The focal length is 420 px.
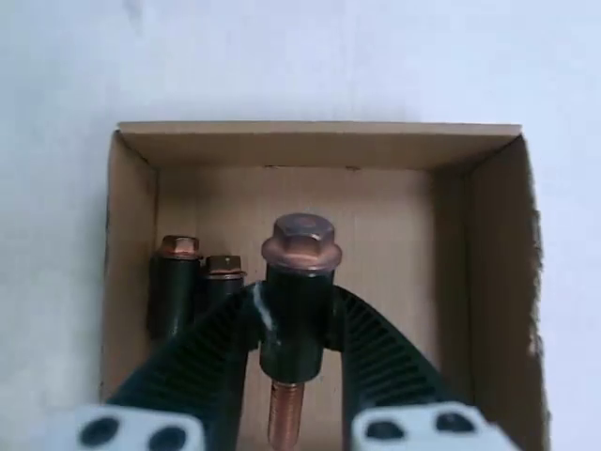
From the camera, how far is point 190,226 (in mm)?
212

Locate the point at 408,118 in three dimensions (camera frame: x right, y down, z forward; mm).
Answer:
(55, -58, 231)

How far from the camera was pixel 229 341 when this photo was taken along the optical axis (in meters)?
0.10

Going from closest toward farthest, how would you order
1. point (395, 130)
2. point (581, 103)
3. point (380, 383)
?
point (380, 383), point (395, 130), point (581, 103)

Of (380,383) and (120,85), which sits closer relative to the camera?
(380,383)

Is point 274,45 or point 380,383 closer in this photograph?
point 380,383

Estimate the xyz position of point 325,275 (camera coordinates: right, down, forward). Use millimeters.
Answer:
(5, 14, 119)

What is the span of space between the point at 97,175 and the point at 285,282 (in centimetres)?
14.5

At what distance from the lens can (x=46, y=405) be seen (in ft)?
0.65

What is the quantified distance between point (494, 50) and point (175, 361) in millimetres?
236

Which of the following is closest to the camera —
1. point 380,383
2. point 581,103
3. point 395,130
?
point 380,383

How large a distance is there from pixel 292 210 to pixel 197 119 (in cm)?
6.9

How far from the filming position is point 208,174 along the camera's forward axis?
0.708ft

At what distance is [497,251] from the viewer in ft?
0.65

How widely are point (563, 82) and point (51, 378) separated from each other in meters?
0.31

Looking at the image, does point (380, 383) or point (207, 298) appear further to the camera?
point (207, 298)

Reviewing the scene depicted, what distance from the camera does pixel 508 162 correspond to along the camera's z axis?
0.19 metres

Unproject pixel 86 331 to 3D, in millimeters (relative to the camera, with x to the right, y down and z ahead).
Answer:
(-106, 50, 204)

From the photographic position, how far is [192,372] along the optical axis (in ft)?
0.30

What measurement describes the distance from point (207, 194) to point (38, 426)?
0.440 feet

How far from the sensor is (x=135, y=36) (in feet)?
0.73

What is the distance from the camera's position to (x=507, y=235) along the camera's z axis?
0.624 ft

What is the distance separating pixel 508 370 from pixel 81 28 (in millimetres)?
269
